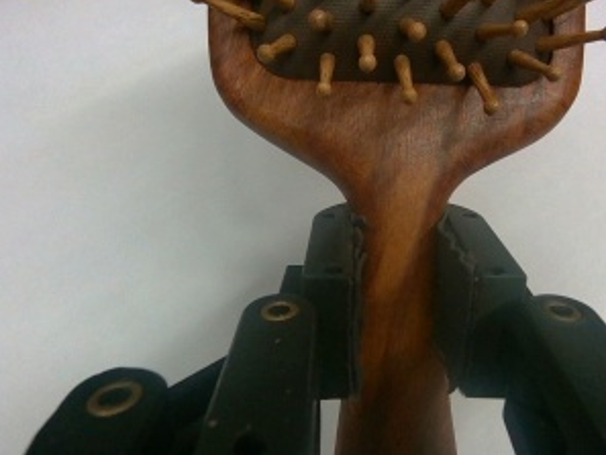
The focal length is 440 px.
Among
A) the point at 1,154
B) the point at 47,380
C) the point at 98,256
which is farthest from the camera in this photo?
the point at 1,154

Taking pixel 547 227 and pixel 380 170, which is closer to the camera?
pixel 380 170

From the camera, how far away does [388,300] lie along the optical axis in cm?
8.3

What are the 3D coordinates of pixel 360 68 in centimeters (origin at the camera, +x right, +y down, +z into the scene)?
(1.0, -2.8, 7.8)

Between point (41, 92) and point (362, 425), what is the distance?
0.249m

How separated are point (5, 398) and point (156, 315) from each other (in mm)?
59

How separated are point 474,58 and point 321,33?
0.027 metres

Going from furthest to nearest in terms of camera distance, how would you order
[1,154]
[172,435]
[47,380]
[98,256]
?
[1,154] > [98,256] > [47,380] > [172,435]

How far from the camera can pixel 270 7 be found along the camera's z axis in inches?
3.07

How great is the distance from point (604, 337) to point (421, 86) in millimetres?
51

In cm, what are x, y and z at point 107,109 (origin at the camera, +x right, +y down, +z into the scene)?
(-10.0, -6.1, 24.2)

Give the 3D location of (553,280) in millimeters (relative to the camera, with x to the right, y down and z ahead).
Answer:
(107, 23, 178)

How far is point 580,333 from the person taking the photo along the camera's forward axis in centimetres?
6.0

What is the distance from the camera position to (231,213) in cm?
20.6

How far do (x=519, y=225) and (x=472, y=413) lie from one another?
0.278 feet

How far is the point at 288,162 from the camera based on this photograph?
217mm

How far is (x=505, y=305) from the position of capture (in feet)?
0.225

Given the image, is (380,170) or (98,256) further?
(98,256)

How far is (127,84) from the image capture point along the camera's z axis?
0.249 meters

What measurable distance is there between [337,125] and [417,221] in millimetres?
23

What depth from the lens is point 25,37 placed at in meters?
0.273

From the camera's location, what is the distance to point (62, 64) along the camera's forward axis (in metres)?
0.260

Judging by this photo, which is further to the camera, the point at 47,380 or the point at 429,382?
the point at 47,380
